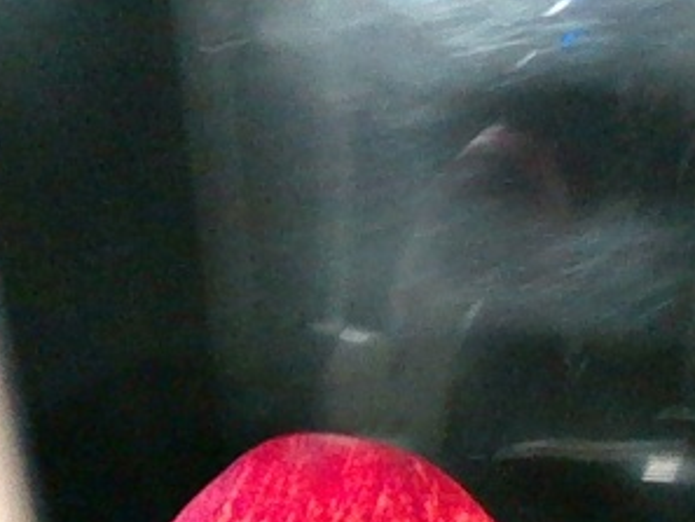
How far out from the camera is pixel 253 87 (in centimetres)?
24.3

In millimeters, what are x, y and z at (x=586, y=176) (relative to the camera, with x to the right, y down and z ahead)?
(61, -21, 229)

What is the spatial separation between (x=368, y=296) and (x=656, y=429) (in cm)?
8.8

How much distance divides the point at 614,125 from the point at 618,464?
0.096 m

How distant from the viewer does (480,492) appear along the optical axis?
26.6 cm

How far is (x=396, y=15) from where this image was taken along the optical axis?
228mm

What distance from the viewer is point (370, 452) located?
13.8 centimetres

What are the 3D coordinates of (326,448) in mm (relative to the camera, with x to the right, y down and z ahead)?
(-3, 29, 140)

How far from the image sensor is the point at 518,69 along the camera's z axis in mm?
225

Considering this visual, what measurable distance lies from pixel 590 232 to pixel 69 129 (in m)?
0.129

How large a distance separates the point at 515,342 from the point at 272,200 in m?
0.077

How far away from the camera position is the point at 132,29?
220mm

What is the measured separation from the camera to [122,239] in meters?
0.218

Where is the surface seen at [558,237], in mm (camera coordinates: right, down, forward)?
(55, -6, 236)

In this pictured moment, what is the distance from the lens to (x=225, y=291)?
0.262m

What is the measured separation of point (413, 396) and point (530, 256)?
0.178 feet

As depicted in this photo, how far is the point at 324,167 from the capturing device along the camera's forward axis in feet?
0.806

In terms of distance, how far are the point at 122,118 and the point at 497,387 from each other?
123 mm
